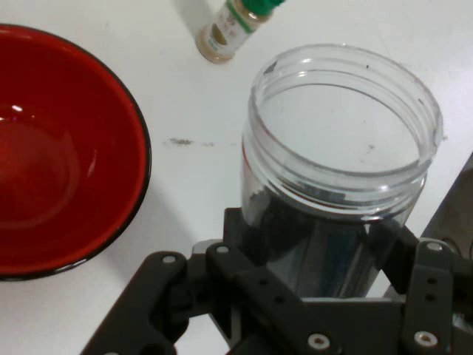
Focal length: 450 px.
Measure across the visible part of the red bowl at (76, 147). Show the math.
Physical size ≈ 14.2 cm
Opposite edges: (75, 45), (75, 265)
Size in the image = 265 - 45 = 220 px
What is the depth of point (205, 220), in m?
0.372
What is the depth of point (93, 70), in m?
0.299
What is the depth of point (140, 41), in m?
0.391
